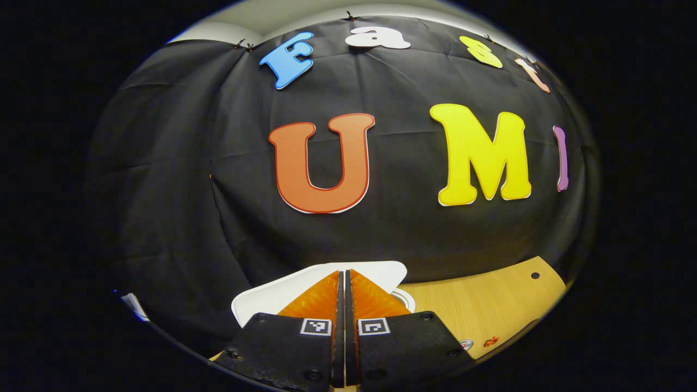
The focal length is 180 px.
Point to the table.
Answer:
(490,305)

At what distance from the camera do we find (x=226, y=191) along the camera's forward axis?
472 millimetres

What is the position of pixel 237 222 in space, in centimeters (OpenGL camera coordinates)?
(-37.3, -9.2, -50.0)

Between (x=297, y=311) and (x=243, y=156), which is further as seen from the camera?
(x=243, y=156)

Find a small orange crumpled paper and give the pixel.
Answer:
(491, 341)

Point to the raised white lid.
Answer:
[283, 291]

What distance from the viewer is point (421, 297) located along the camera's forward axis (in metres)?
0.44

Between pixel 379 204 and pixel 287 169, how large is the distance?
26.8 cm

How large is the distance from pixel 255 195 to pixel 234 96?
452mm

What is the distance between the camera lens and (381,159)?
1.305 feet

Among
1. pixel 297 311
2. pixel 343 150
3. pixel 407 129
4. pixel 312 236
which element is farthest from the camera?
pixel 312 236

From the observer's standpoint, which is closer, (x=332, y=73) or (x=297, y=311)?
(x=297, y=311)

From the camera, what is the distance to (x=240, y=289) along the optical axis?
489 millimetres

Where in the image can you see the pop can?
[466,344]

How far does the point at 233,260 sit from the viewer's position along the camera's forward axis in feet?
1.63

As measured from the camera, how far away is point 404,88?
13.77 inches

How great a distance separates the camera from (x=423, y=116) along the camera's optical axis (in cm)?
34.7

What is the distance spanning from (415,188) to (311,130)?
0.32 m

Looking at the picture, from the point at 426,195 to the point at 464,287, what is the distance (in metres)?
0.42

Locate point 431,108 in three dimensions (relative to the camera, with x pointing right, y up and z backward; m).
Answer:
(0.203, 0.249, -0.334)

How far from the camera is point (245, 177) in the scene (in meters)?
0.46
